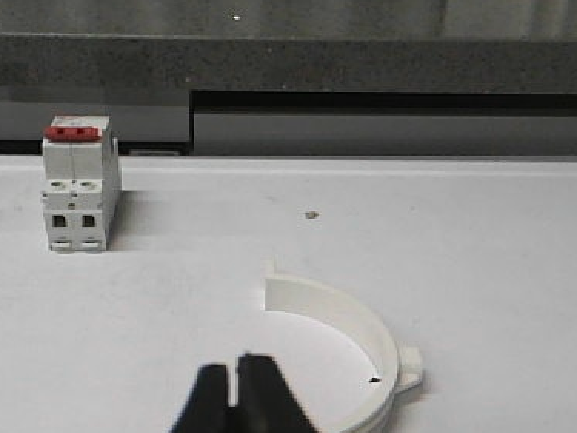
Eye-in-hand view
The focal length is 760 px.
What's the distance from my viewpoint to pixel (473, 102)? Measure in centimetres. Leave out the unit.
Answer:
60
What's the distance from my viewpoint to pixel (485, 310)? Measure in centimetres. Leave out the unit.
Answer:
43
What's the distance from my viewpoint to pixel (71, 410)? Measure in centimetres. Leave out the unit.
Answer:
35
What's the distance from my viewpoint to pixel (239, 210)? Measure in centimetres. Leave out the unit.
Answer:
51
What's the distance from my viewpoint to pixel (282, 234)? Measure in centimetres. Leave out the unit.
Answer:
49
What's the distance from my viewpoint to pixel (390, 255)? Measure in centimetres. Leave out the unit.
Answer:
47
